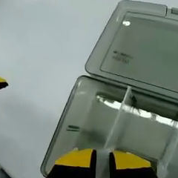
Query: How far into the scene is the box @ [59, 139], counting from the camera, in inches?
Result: ~6.1 in
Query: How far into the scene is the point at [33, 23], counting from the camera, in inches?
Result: ~11.6 in
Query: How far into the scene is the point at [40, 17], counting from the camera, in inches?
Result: ~11.5 in
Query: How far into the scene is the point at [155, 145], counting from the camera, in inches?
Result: ~5.9 in
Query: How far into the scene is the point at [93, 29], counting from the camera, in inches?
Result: ~8.9 in
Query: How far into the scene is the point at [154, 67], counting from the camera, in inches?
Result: ~5.9 in
